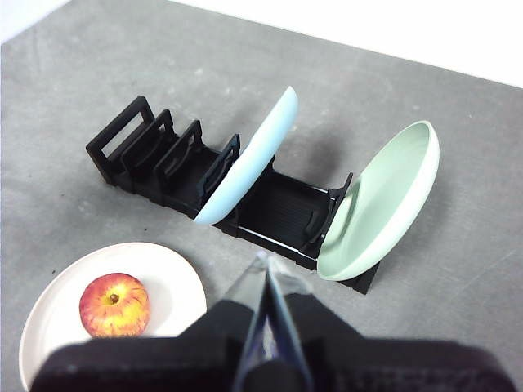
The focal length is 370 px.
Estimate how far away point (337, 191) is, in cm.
47.7
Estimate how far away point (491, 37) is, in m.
0.615
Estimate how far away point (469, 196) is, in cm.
52.1
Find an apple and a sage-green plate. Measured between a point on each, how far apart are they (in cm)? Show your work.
Apple: pixel (115, 300), depth ≈ 38.4 cm
Sage-green plate: pixel (382, 203), depth ≈ 42.0 cm
Gap across the image ≈ 30.4 cm
Depth gap = 42.0 - 38.4 = 3.6 cm
Straight-line distance = sqrt(gap across the image^2 + depth gap^2) = sqrt(30.4^2 + 3.6^2) = 30.6 cm
